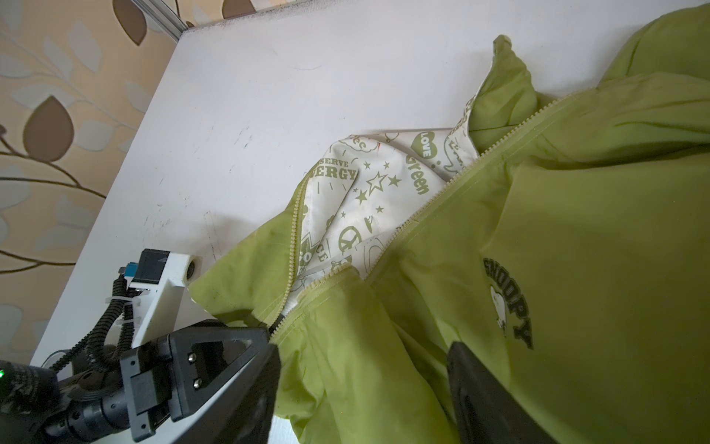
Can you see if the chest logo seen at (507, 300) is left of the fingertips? no
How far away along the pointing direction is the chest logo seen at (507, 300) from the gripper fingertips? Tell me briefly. 1.9 inches ahead.
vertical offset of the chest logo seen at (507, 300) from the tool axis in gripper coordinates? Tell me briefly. Shift 0.8 inches down.
